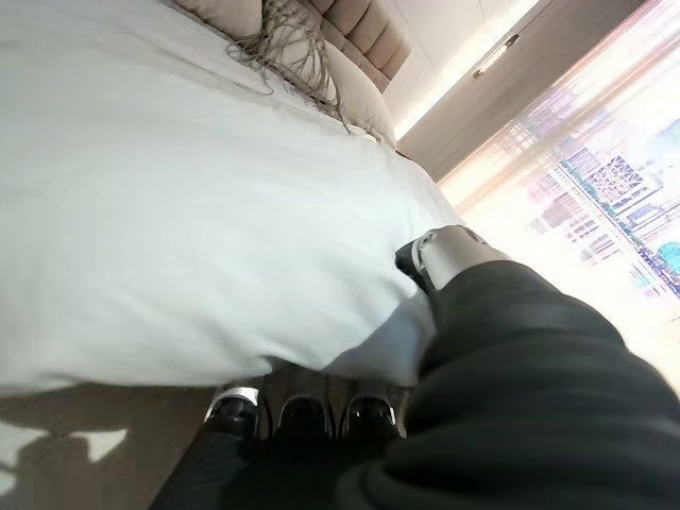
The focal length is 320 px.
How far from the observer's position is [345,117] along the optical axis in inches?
53.20

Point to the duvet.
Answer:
[159,214]

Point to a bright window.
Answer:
[596,191]

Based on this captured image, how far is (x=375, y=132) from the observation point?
61.30 inches

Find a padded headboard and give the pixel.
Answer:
[368,32]
